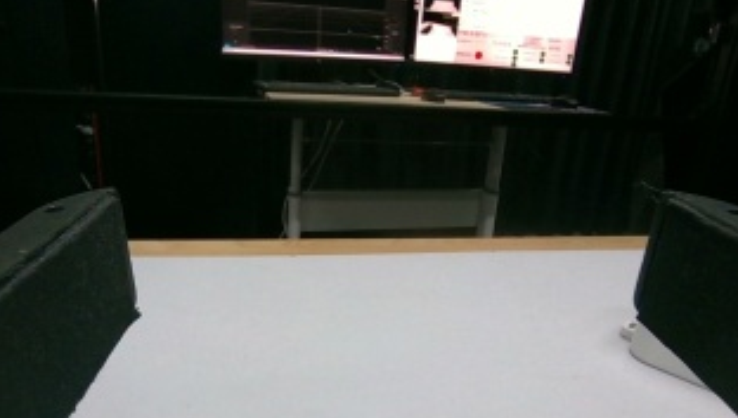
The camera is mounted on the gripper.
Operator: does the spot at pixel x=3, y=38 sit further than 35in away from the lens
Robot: Yes
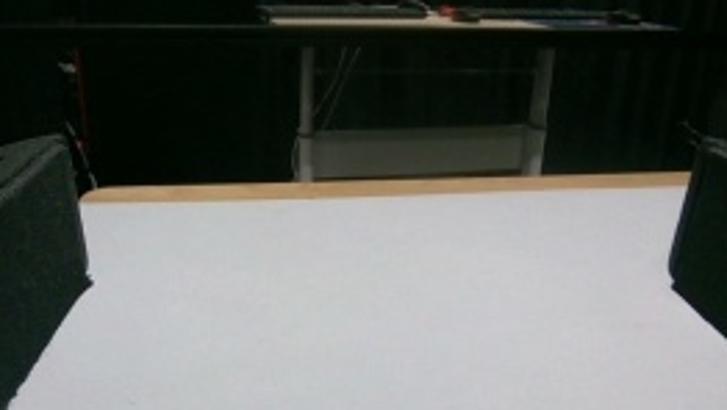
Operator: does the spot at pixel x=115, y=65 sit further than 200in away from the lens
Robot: No
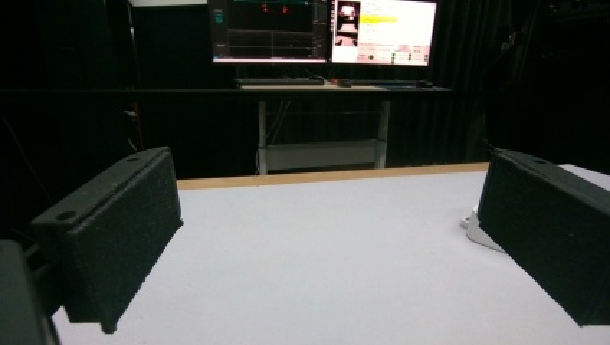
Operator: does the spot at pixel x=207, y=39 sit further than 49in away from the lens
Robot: Yes
